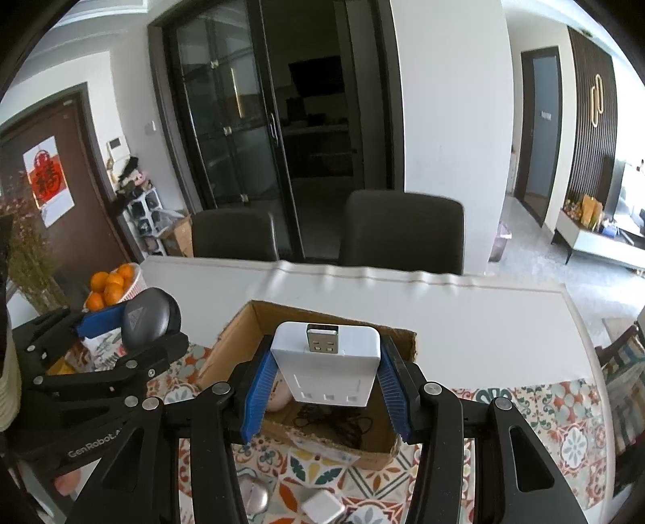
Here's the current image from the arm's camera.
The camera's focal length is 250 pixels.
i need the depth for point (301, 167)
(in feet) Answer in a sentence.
From where the picture was taken, point (301, 167) is about 10.9 feet away.
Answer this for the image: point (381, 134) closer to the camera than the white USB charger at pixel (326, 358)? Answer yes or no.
no
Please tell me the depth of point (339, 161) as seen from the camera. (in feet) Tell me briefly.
The photo places point (339, 161) at a depth of 10.3 feet.
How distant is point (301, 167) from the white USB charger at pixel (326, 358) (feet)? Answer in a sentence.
The distance of the white USB charger at pixel (326, 358) from point (301, 167) is about 11.8 feet.
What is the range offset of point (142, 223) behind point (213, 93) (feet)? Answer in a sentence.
Taking point (213, 93) as the reference, point (142, 223) is farther away by 1.5 feet.
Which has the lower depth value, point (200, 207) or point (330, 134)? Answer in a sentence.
In the depth comparison of point (200, 207) and point (330, 134), the closer one is point (200, 207).
